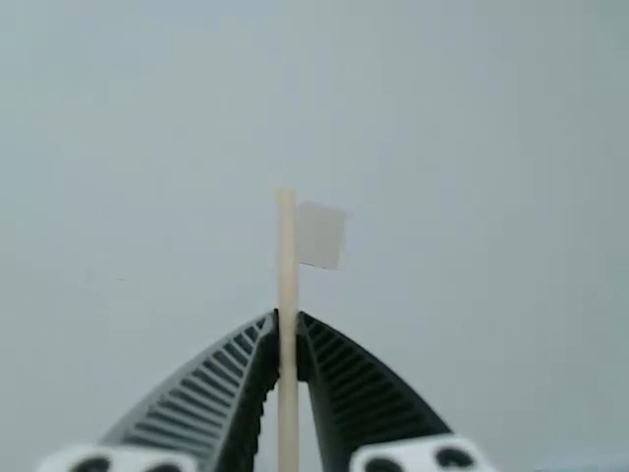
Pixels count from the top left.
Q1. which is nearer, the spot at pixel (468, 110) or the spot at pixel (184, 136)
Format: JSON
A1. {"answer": "spot at pixel (184, 136)"}

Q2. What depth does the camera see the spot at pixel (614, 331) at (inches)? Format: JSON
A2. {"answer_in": 18.8}

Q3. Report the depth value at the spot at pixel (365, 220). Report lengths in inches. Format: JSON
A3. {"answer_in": 15.7}

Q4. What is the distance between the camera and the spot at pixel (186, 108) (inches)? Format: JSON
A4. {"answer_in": 13.7}

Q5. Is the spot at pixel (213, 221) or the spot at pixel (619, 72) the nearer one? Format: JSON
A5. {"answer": "spot at pixel (213, 221)"}

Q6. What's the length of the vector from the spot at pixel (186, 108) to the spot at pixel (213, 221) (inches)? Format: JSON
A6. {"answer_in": 3.6}

